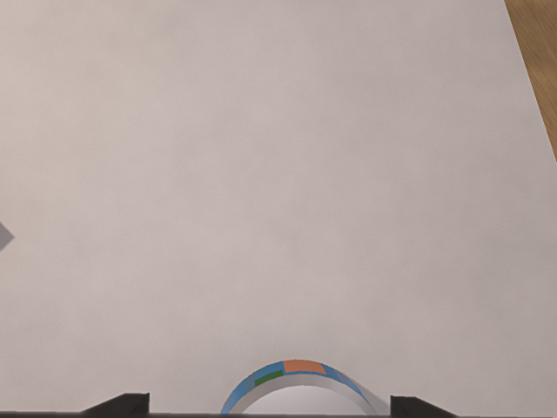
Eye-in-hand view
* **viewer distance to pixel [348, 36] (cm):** 27.4
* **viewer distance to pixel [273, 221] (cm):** 26.7
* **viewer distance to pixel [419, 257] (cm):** 27.1
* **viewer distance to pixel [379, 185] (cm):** 27.1
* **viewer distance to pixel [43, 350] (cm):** 25.6
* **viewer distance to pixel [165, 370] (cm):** 26.0
